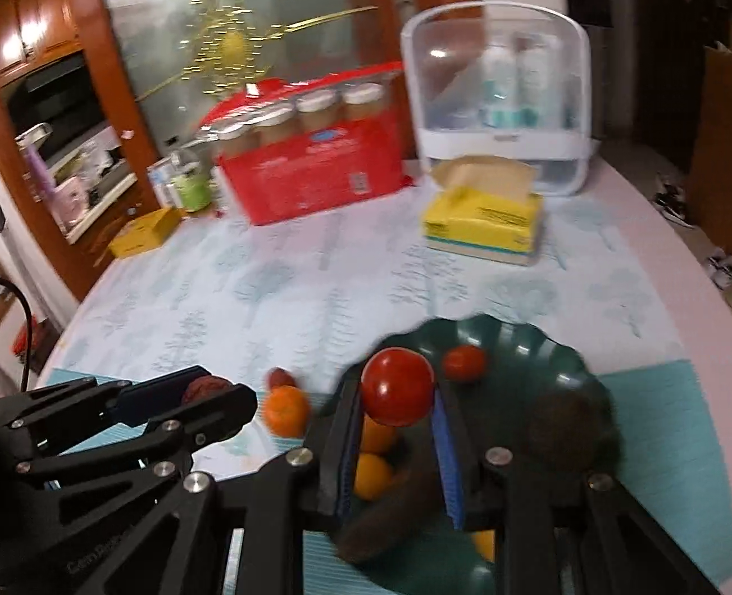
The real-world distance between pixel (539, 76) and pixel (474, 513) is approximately 505 mm.
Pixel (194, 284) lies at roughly 510 mm from the camera.
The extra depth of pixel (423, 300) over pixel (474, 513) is 307 mm.
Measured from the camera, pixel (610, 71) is 1813 mm away.
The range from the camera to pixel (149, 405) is 129 mm.
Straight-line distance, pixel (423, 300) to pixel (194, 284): 372 mm.
